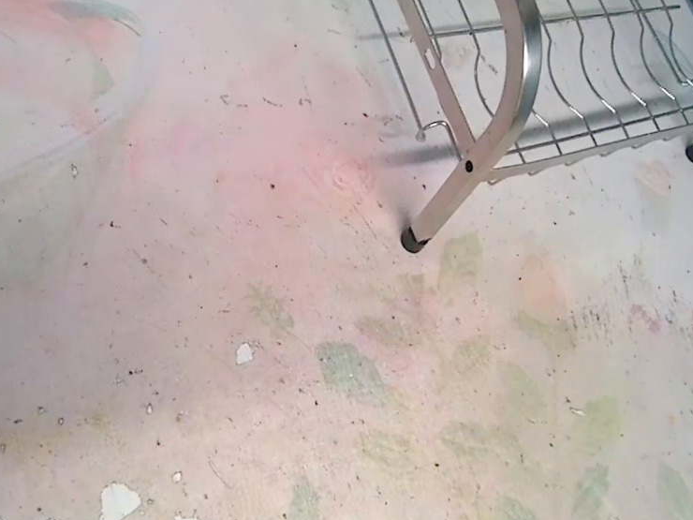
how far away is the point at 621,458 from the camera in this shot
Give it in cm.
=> Approximately 41.7 centimeters
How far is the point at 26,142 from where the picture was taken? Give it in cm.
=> Approximately 34.1 centimeters
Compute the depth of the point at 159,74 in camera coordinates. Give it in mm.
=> Approximately 392 millimeters
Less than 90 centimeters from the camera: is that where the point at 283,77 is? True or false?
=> True
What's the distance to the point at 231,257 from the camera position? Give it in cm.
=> Approximately 36.3 centimeters
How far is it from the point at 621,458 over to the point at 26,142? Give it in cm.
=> Approximately 40.7 centimeters
